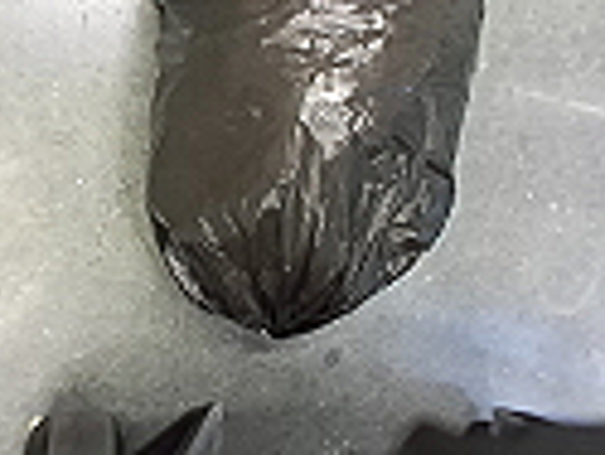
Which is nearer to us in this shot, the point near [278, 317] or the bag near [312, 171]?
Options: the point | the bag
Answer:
the bag
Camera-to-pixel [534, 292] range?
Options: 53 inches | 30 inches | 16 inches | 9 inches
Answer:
30 inches
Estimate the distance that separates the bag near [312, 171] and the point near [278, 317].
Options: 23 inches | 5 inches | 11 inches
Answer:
5 inches
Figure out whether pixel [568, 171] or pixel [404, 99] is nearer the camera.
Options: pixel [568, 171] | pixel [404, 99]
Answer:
pixel [404, 99]
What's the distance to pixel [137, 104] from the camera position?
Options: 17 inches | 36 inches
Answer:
17 inches
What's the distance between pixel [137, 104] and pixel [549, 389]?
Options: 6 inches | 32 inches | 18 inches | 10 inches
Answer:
32 inches
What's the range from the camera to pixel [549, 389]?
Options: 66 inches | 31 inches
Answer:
31 inches
